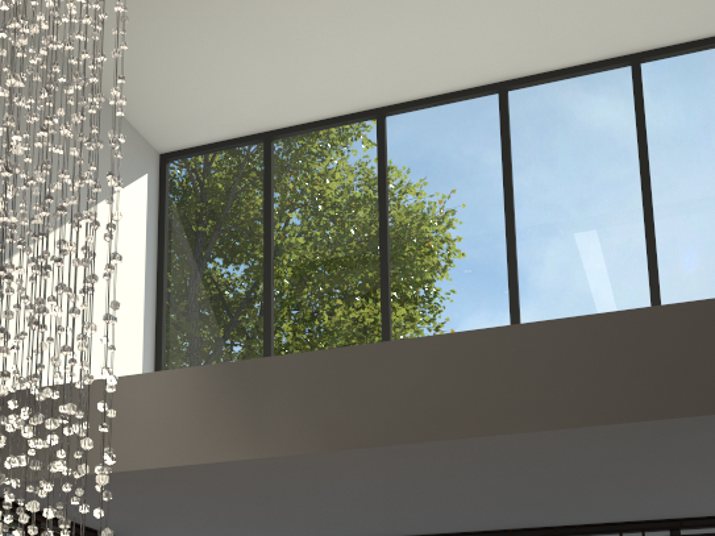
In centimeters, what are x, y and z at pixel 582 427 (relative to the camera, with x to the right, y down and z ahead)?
(95, 68, 489)

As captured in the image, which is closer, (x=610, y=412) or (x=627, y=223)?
(x=610, y=412)

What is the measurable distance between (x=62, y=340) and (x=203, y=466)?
210 cm

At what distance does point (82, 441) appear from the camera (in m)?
3.88

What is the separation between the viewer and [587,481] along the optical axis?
5.84m

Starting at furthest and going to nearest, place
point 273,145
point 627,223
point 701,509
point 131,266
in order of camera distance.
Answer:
point 273,145 → point 131,266 → point 627,223 → point 701,509

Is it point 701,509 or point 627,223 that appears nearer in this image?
point 701,509

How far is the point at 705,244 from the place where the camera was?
7.47m

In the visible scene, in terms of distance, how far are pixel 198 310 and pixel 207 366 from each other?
114 inches

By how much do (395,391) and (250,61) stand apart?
3.47 m

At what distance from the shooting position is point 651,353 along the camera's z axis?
194 inches

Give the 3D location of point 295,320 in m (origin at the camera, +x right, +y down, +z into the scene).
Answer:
(-0.44, 0.38, 8.14)

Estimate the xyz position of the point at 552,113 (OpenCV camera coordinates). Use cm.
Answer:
(129, -100, 814)

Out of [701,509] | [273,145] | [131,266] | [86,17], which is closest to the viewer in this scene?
[86,17]

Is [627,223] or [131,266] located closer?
[627,223]

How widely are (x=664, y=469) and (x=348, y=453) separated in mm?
1587

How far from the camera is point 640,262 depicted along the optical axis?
7551mm

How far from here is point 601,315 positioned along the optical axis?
5.06 m

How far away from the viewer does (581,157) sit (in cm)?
795

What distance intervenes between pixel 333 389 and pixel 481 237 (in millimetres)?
2906

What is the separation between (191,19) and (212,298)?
1991 mm

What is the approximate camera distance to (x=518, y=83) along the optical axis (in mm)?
8280

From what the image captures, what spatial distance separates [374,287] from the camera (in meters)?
8.04
